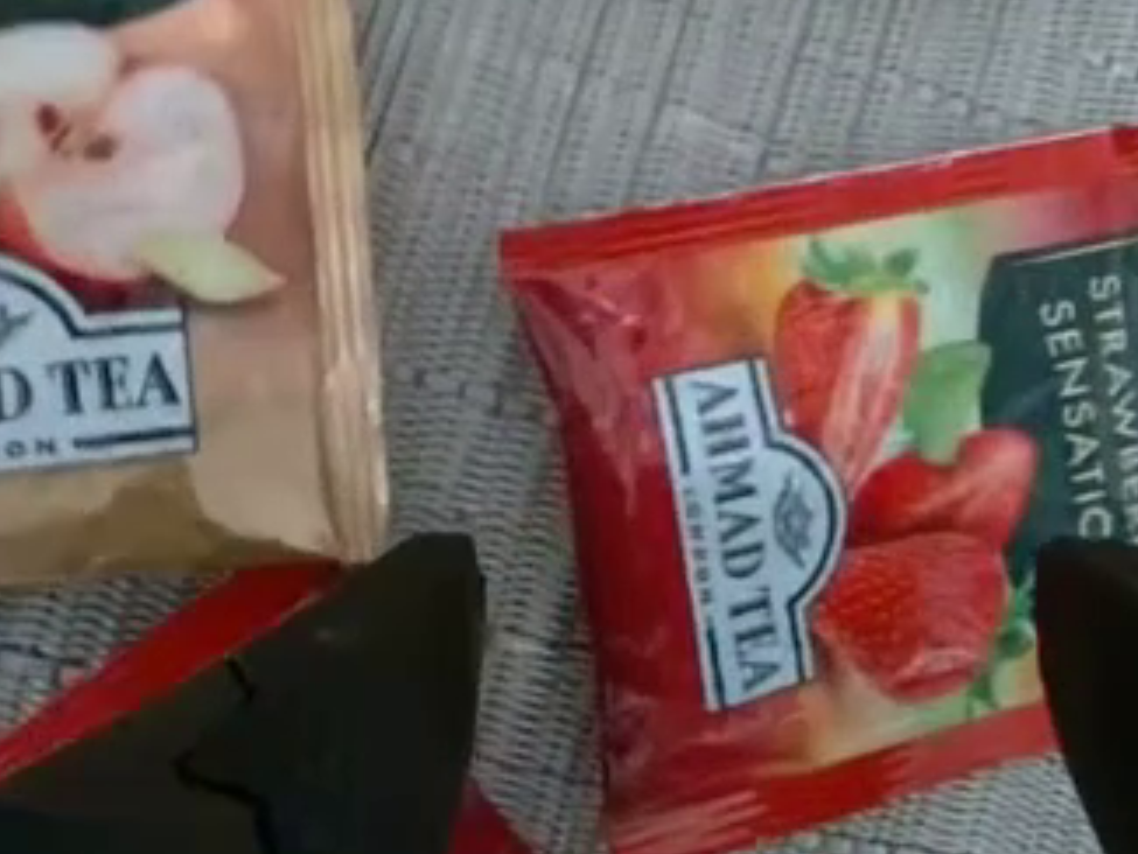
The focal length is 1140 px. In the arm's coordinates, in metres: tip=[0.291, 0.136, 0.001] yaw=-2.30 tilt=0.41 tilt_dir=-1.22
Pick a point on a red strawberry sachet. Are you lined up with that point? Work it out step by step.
Red strawberry sachet: at (873, 481)
Where the gripper would land: (755, 553)
Gap right in the picture ≈ 0.012 m
Gap up in the picture ≈ 0.007 m
Picture right, in the arm's axes = (cos(yaw), sin(yaw)) = (cos(-2.30), sin(-2.30)) = (-0.666, -0.746)
Picture up, in the arm's axes = (-sin(yaw), cos(yaw)) = (0.746, -0.666)
Move = gap right × picture right + gap up × picture up = 0.012 × (-0.666, -0.746) + 0.007 × (0.746, -0.666) = (-0.003, -0.014) m
Target = tip + move = (0.291, 0.136) + (-0.003, -0.014) = (0.288, 0.122) m
Length of the move = √((-0.003)² + (-0.014)²) = 0.014 m
Lined up (within 0.02 m)? 0.014 < 0.02, so yes
